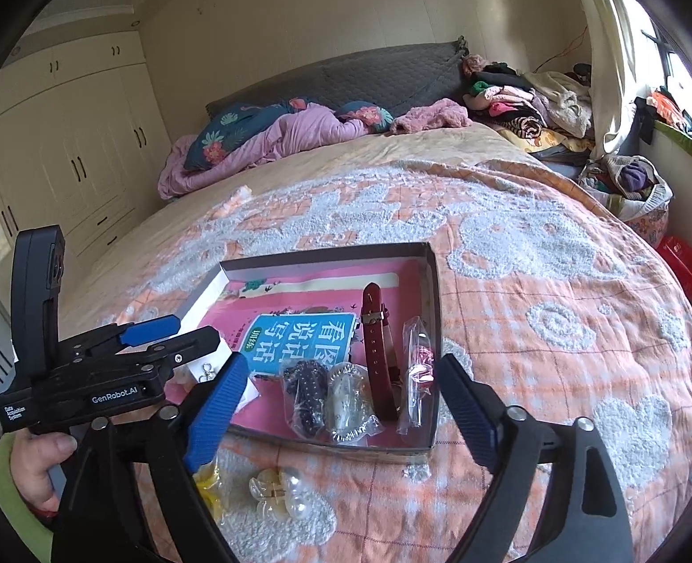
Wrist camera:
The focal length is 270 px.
Straight-line distance, the surface at (488, 89) to the blanket at (566, 281)? In cm, please. Round it. Say it as you would aloud. Answer: One hundred forty-one centimetres
Quick one: depth of the blanket at (566, 281)? In cm, please. Round it. Say it as you would aloud. Answer: Twenty-four centimetres
Estimate how far from the lens the surface at (200, 113) is. In cm, please. Round it. Say it as you would aloud. Answer: One hundred ninety-eight centimetres
For this image, determine the depth of the surface at (543, 368). In cm, please. Round it. Say it as you would aloud. Answer: Seventeen centimetres
need distance the brown watch strap at (378, 348) to the surface at (151, 141)
In cm, please. Round it. Say it as you would aloud. Answer: Three hundred four centimetres
distance from camera to the surface at (391, 472)? In cm, please. Round it. Say it as you would aloud. Answer: Fifteen centimetres
The surface at (488, 89) or the brown watch strap at (378, 348), which one's closer? Answer: The brown watch strap at (378, 348)
